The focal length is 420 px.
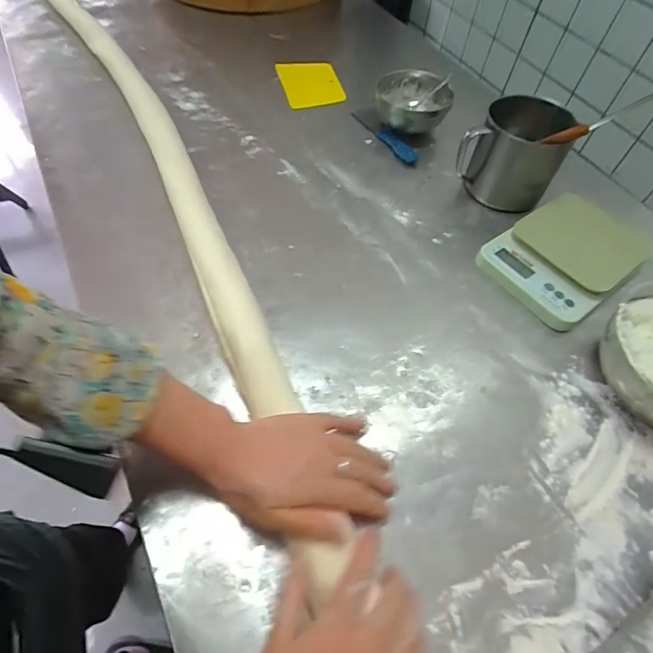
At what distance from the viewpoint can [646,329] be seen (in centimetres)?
46.3

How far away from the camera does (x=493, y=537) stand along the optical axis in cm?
37.7

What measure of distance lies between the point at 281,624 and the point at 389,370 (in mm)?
255

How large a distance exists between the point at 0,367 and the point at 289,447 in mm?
205

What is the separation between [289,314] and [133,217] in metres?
0.278

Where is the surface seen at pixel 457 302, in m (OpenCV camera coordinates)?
(0.162, -0.030, 0.514)

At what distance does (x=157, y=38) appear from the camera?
828 mm

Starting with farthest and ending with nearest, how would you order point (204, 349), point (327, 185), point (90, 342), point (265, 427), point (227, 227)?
point (327, 185)
point (227, 227)
point (204, 349)
point (265, 427)
point (90, 342)

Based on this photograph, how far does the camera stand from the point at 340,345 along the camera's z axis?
477 millimetres

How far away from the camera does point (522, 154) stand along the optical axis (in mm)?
557

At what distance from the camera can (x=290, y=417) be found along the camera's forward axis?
0.367 meters

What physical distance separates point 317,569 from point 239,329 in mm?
228

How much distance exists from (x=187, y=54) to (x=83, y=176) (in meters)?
0.397

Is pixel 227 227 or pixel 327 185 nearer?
pixel 227 227

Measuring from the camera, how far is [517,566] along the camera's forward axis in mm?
364

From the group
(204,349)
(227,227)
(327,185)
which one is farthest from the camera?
(327,185)

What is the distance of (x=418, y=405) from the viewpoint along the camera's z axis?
441 millimetres

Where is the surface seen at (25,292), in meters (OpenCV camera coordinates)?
(-0.202, -0.023, 0.279)

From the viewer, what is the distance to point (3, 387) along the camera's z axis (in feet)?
0.894

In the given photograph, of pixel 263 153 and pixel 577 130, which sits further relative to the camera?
pixel 263 153

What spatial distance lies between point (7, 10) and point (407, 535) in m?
1.240

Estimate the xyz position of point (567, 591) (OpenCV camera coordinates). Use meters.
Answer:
(0.206, 0.227, 0.356)
